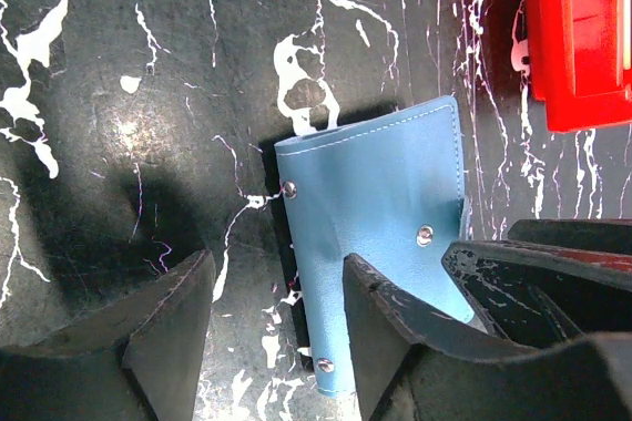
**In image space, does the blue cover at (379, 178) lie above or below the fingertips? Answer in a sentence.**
In the image, the blue cover at (379, 178) is above the fingertips.

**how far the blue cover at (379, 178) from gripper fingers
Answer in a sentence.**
From the fingertips, the distance to the blue cover at (379, 178) comes to 4.9 centimetres.

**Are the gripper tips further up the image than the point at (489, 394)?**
Yes.

